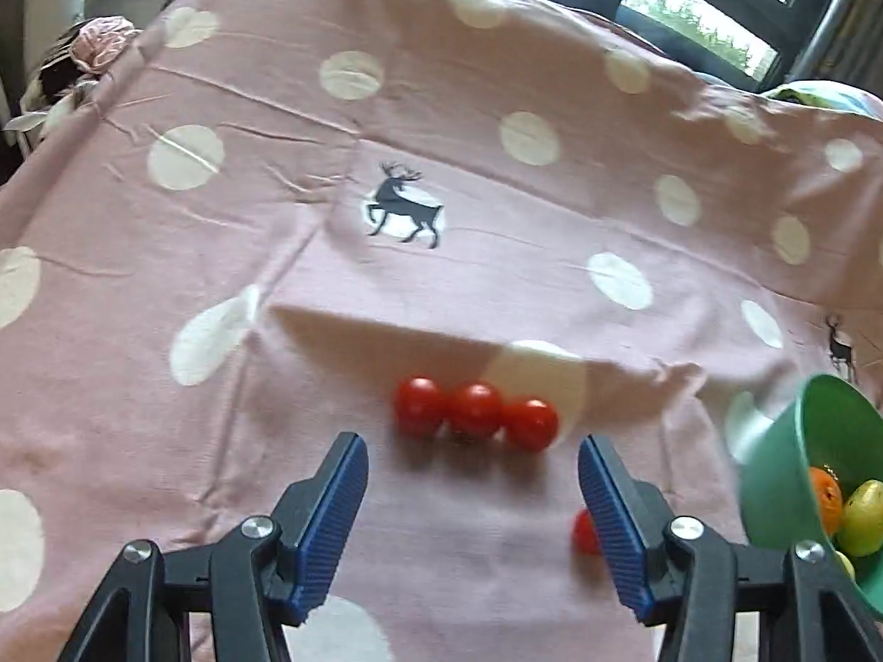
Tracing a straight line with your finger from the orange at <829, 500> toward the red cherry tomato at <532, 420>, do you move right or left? left
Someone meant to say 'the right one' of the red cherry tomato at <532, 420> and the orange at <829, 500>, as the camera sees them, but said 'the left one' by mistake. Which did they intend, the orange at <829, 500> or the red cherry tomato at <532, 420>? the orange
